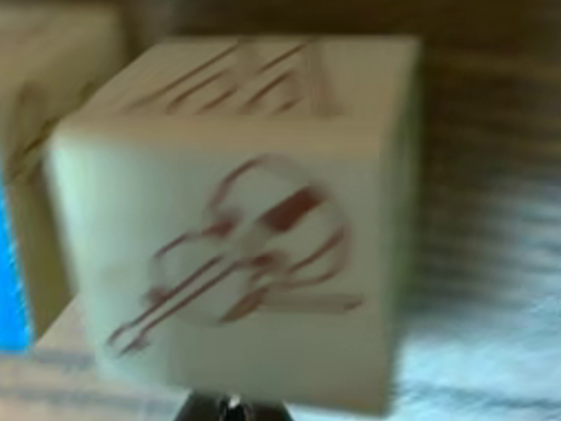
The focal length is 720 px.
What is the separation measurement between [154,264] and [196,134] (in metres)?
0.01

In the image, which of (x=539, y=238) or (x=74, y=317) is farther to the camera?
(x=74, y=317)

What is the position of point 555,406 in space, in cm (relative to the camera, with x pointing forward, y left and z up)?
(10.1, -3.7, -2.6)

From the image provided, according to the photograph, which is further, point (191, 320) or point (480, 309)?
point (480, 309)

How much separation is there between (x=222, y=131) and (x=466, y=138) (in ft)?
0.12

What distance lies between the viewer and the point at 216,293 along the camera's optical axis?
0.07 meters

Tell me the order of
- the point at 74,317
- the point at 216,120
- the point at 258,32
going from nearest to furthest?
the point at 216,120, the point at 258,32, the point at 74,317

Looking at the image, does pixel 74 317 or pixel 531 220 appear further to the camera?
pixel 74 317

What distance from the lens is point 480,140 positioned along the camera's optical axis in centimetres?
8.5

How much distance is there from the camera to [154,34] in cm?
8.7

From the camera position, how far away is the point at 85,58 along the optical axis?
0.261 ft

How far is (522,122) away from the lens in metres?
0.08

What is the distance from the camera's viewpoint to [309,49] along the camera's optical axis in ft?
0.26

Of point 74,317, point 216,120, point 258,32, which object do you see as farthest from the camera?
point 74,317

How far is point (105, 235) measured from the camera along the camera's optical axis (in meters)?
0.07

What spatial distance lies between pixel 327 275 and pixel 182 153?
0.02 metres

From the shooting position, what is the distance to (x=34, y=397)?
12.7cm

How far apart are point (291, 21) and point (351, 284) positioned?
0.112 ft

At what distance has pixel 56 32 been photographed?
3.19 inches

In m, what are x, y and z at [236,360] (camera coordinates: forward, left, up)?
(0.070, 0.004, -0.014)

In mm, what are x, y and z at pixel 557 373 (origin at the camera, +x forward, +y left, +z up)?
(98, -36, -21)

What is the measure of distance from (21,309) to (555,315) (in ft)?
0.21
